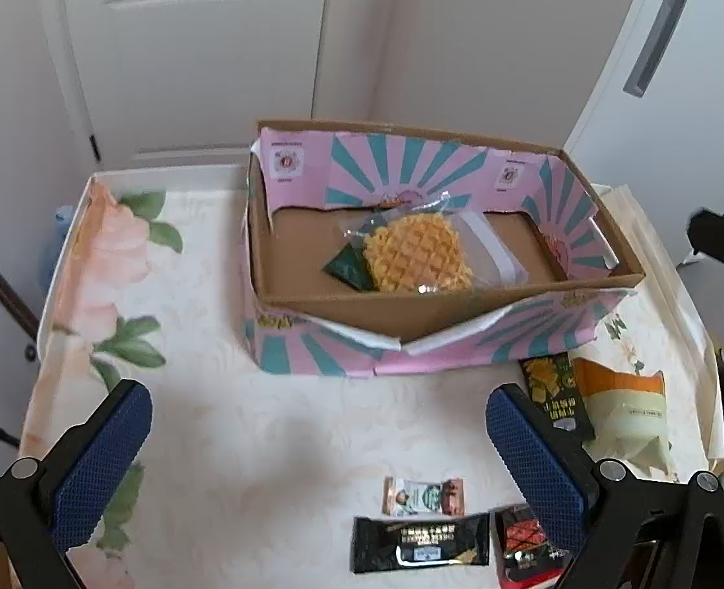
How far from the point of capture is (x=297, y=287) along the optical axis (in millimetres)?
321

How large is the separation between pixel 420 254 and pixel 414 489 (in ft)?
0.591

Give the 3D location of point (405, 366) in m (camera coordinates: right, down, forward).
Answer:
(0.033, 0.054, 0.293)

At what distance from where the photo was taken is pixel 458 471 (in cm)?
26.8

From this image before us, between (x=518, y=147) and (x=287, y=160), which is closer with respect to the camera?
(x=287, y=160)

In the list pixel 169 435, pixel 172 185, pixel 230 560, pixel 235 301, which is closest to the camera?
pixel 230 560

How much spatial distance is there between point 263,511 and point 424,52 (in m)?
0.911

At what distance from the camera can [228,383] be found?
0.272 meters

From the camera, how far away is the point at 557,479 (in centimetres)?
7.1

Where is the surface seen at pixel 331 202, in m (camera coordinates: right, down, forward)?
(-0.028, -0.085, 0.361)

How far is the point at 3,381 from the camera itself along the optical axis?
612 millimetres

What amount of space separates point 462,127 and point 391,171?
1.385ft

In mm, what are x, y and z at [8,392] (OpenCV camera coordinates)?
(-803, 247, 628)

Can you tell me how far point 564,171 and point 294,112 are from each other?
997mm

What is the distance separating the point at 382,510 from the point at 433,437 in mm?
67

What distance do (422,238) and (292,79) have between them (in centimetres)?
95.9

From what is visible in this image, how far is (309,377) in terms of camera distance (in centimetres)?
28.9

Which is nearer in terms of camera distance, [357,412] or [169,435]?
[169,435]

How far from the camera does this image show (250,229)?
0.232 m

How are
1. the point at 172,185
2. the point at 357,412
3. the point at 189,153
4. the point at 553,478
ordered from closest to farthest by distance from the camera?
1. the point at 553,478
2. the point at 357,412
3. the point at 172,185
4. the point at 189,153

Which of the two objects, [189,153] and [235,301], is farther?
[189,153]

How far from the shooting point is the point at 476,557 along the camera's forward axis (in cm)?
22.5

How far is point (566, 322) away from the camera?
303 mm
